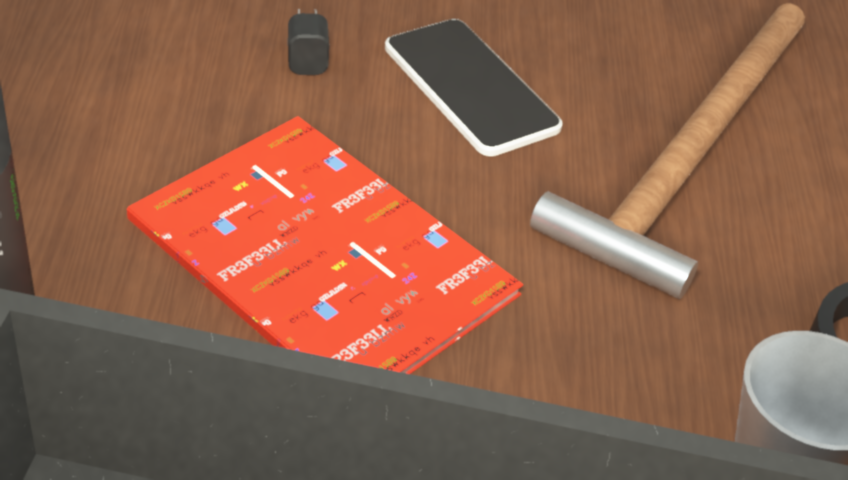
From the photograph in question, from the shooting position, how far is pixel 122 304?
84.3 cm

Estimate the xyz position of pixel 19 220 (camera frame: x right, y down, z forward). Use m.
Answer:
(-0.216, -0.010, 0.731)

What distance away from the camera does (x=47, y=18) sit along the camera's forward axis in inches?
41.10

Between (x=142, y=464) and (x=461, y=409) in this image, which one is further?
(x=142, y=464)

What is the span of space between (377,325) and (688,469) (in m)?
0.245

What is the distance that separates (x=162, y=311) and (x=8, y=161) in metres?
0.174

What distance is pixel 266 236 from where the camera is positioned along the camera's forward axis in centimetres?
88.2

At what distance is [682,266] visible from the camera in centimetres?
87.3

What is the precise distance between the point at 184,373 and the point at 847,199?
52.3 cm

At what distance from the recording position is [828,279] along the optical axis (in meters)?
0.914

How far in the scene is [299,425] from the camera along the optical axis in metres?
0.691

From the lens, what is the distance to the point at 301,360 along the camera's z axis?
667 millimetres

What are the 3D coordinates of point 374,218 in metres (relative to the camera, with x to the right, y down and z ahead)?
(-0.033, -0.014, 0.903)

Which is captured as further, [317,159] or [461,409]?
[317,159]

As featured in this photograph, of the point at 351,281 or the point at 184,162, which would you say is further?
the point at 184,162

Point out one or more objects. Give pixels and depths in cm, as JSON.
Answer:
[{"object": "book", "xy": [324, 253], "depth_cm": 87.6}, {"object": "phone", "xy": [473, 87], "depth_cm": 101.6}]

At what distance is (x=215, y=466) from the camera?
72.9cm

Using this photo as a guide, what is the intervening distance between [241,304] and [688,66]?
0.433 meters
